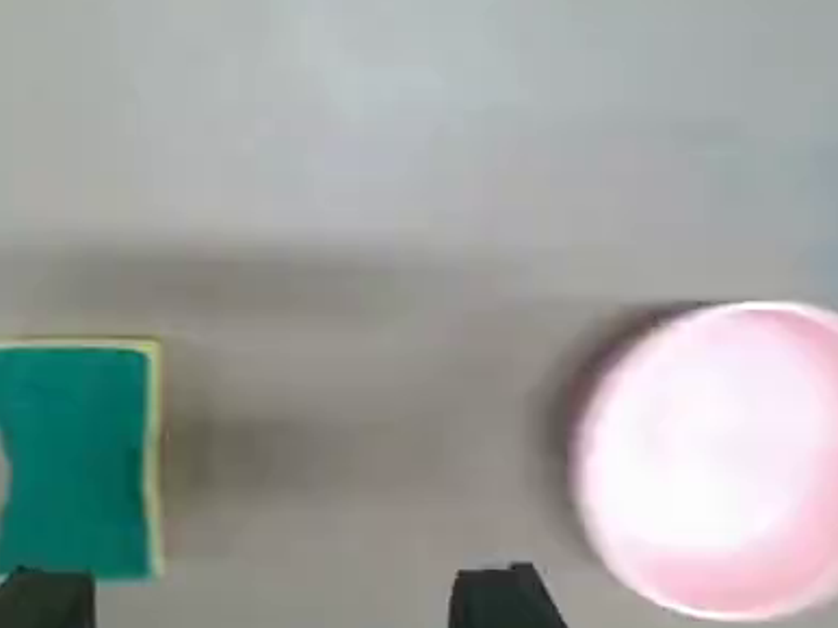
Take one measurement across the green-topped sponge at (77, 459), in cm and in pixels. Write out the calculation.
Physical span: about 6.4 cm
Endpoints: (6, 461), (160, 458)
Span in pixels = sqrt((160 - 6)^2 + (461 - 458)^2) = 154 px
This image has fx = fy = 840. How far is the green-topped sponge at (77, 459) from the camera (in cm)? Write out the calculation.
Depth = focal length * physical span / span in pixels = 840 * 6.4 / 154 = 34.9 cm
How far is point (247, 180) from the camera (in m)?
0.362
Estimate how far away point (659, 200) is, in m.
0.370
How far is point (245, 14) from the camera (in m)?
0.349
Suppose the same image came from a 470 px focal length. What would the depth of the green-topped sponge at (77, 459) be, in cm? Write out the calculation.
Depth = focal length * physical span / span in pixels = 470 * 6.4 / 154 = 19.5 cm
